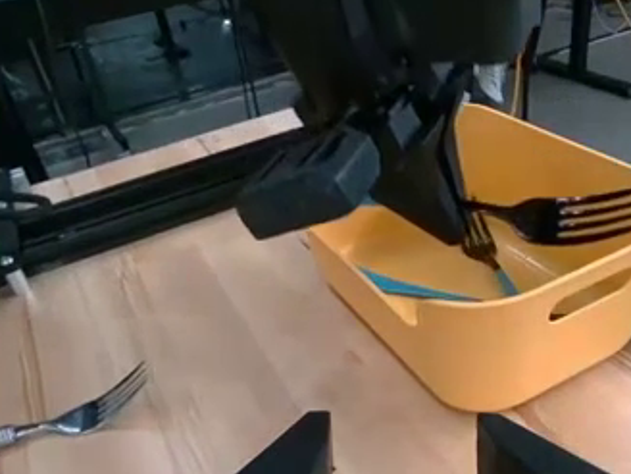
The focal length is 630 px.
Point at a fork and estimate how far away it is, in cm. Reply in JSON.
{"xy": [572, 216], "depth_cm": 34.1}
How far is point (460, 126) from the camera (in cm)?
41.7
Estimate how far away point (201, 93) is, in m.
3.440
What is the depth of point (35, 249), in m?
0.467
